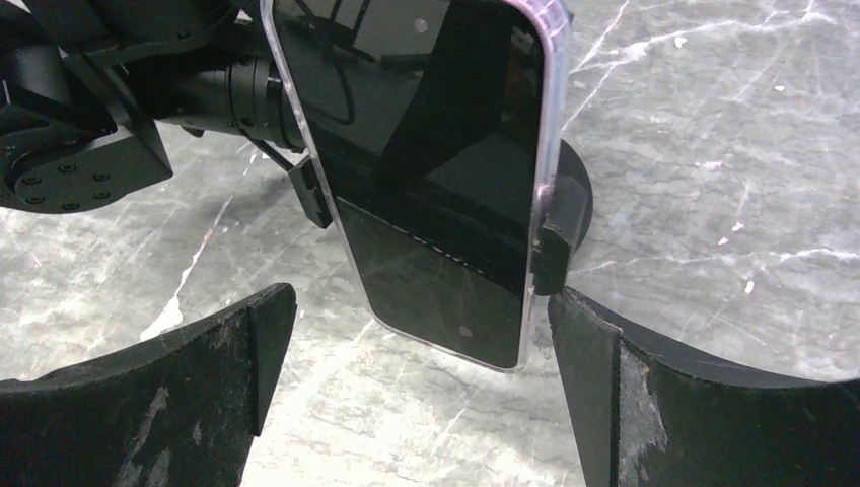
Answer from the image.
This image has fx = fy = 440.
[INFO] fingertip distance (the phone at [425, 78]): 0.072 m
